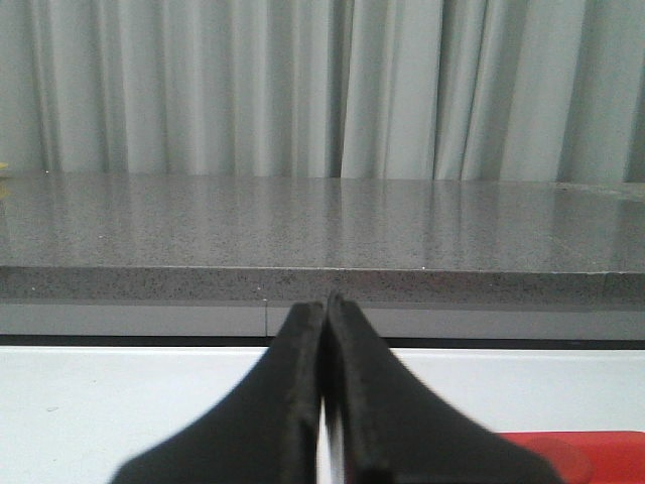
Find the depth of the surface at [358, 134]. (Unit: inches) 42.8 in
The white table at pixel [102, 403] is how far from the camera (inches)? 18.5 in
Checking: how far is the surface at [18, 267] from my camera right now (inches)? 21.6 in
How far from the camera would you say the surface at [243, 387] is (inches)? 3.2 in
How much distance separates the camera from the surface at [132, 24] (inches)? 41.1 in
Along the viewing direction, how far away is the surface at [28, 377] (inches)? 20.1 in
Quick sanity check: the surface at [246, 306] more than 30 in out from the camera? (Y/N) N
